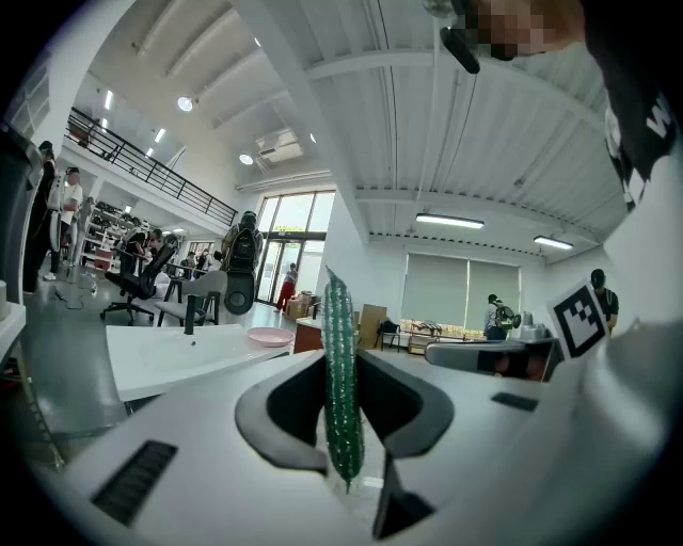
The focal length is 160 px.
### distance camera the plate located at (269, 337)
A: 0.6 metres
B: 0.8 metres
B

### Distance of the spot at (363, 276) from the lens?
A: 4.3 metres
B: 8.3 metres
A

### For this image, determine the depth of the spot at (423, 267).
A: 4.0 metres
B: 0.7 metres
C: 1.2 metres
D: 2.2 metres
A

### Where along the depth axis is the spot at (377, 125), counting from the camera?
A: 1.4 metres
B: 0.2 metres
C: 0.4 metres
D: 0.8 metres
A

### Tell me whether the spot at (303, 311) is closer to the camera than the bitter melon located at (342, 381).
A: No
B: Yes
A

### what is distance of the spot at (276, 206) to the camera
A: 6.1 metres
B: 11.5 metres
A

### For this image, determine the depth of the spot at (342, 225).
A: 4.8 metres
B: 3.3 metres
A

### the depth at the spot at (406, 319)?
A: 6.9 metres
B: 3.9 metres
B

